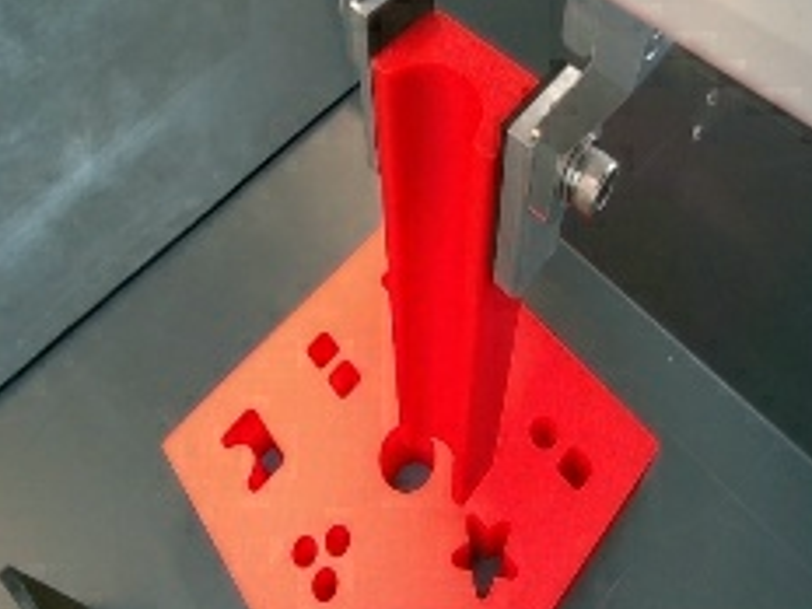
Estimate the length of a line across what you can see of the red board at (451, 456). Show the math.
True span ≈ 24.0 cm
Edge pixels: (235, 583), (591, 375)
Apparent span = √((591 − 235)² + (583 − 375)²) = 412 px
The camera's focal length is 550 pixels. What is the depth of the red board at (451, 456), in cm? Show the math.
Depth = focal length × true span ÷ apparent span = 550 × 24.0 ÷ 412 = 32.0 cm
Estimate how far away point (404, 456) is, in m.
0.37
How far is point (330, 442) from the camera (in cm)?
35.0
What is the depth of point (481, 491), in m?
0.33
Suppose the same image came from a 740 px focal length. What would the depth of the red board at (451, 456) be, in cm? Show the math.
Depth = focal length × true span ÷ apparent span = 740 × 24.0 ÷ 412 = 43.1 cm
